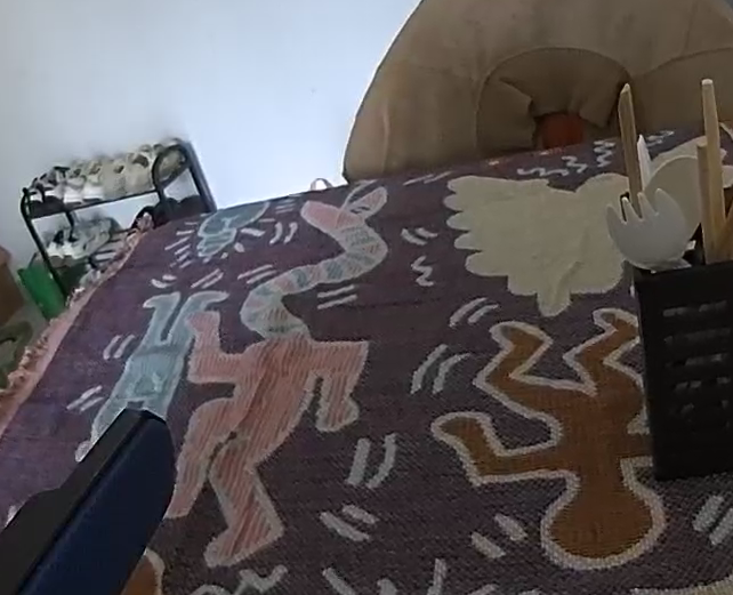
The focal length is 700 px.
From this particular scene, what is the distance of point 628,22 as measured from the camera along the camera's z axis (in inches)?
28.84

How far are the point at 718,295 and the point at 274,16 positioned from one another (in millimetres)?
1840

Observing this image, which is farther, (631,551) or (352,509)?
(352,509)

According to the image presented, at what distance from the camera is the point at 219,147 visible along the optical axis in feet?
7.054

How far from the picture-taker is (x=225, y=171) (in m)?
2.195

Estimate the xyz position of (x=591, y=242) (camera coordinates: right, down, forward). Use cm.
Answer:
(16.8, -4.0, 50.7)

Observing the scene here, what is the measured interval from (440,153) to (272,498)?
57.2cm

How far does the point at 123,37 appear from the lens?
1996 mm

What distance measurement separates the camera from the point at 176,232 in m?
0.787

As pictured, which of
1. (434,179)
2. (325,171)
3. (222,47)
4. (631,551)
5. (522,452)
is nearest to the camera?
(631,551)

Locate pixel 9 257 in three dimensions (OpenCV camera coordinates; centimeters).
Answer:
(-146.7, -12.3, 261.8)

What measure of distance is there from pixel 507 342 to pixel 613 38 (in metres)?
0.491

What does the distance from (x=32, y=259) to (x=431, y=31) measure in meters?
2.039

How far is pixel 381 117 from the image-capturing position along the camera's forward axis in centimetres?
87.6

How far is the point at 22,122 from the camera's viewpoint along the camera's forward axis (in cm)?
225.9

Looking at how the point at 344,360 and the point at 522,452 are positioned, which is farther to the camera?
the point at 344,360

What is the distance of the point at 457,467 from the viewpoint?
1.213 feet

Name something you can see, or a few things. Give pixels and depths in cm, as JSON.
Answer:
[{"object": "black utensil holder", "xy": [694, 369], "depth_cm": 27.3}]
